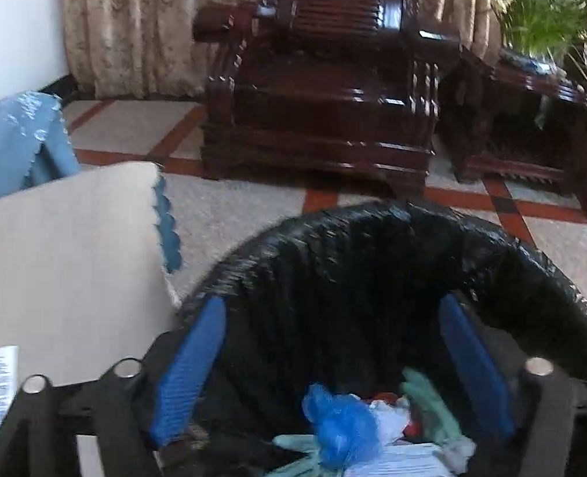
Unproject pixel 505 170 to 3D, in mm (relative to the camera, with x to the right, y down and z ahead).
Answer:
(857, -262, 1241)

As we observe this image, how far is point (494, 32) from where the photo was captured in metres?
1.327

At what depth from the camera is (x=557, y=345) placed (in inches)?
9.63

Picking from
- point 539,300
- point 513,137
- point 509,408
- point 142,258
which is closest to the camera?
point 509,408

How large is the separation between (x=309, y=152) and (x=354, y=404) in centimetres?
88.6

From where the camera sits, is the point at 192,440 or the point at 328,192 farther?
the point at 328,192

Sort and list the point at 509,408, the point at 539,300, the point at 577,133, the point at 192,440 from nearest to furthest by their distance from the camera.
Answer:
the point at 509,408, the point at 192,440, the point at 539,300, the point at 577,133

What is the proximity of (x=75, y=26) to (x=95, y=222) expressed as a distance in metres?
2.230

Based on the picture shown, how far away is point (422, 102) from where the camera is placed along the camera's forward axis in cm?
97.7

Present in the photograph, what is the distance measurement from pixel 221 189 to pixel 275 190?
192 millimetres

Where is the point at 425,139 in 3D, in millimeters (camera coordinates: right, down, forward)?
(409, -305, 1028)

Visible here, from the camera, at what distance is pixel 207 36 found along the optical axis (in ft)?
3.099

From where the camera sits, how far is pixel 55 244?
1.035ft

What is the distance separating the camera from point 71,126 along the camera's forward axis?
1.646m

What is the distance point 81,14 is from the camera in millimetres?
1612

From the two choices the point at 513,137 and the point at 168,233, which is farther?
the point at 513,137

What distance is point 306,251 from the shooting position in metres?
0.303

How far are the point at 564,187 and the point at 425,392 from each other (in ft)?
4.594

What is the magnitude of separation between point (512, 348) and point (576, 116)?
1.673m

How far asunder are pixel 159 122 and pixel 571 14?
1.939 metres

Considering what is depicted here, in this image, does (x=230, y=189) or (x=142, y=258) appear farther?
(x=230, y=189)

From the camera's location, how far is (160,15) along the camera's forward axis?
1.587m

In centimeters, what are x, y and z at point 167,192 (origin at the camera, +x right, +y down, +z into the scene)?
(-45.4, -15.7, 121.6)
